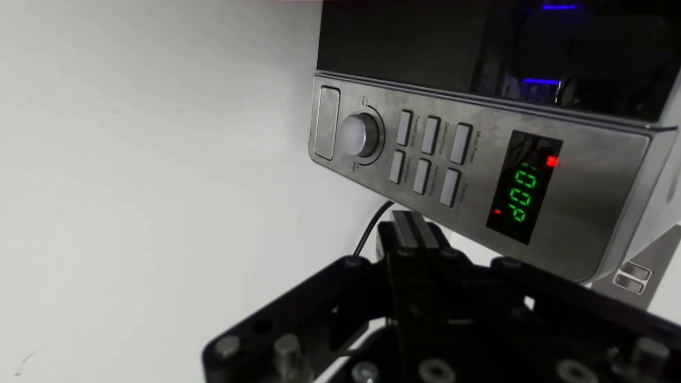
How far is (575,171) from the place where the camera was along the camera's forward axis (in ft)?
0.55

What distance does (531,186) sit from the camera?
18.3 centimetres

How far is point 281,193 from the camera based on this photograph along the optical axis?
1.160 feet

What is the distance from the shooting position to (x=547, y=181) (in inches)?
6.97

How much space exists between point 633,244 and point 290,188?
263 mm

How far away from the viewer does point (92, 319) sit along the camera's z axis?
28.3 centimetres

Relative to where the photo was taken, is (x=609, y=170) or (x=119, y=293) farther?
(x=119, y=293)

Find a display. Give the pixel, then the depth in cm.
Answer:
[524, 186], 18.6 cm

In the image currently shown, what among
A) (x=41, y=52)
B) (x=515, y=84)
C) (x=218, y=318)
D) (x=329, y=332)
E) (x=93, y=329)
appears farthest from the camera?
(x=218, y=318)

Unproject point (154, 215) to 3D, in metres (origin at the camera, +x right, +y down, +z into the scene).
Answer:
(-0.141, 0.019, 0.285)

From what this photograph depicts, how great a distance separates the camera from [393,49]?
9.60 inches

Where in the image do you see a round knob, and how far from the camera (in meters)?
(358, 135), 0.263 meters

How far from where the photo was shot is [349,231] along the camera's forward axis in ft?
1.41

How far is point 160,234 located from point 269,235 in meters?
0.10

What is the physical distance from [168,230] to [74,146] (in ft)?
0.30

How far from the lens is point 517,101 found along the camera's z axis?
18.5 cm

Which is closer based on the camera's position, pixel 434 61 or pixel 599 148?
pixel 599 148

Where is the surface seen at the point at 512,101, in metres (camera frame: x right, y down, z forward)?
(0.091, -0.046, 0.187)

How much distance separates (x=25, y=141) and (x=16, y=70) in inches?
1.63
